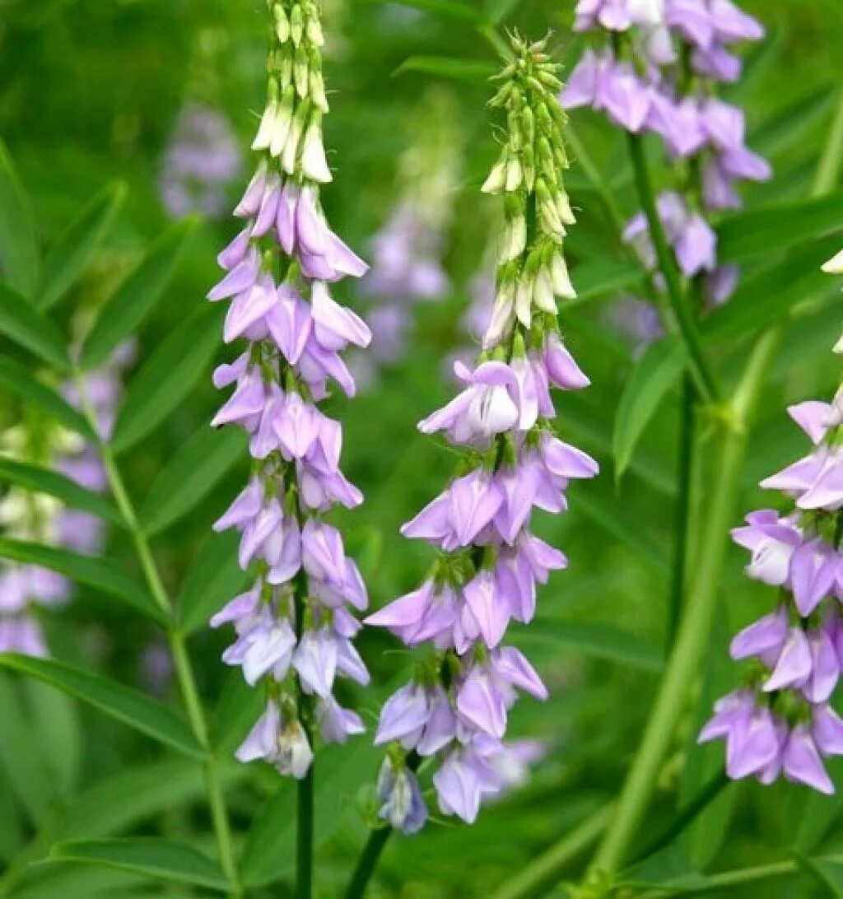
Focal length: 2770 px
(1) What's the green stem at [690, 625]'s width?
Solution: 0.6 centimetres
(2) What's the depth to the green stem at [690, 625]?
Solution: 53.7 centimetres
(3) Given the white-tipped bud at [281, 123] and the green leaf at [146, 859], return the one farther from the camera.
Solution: The green leaf
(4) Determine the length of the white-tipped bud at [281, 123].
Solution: 1.0 centimetres
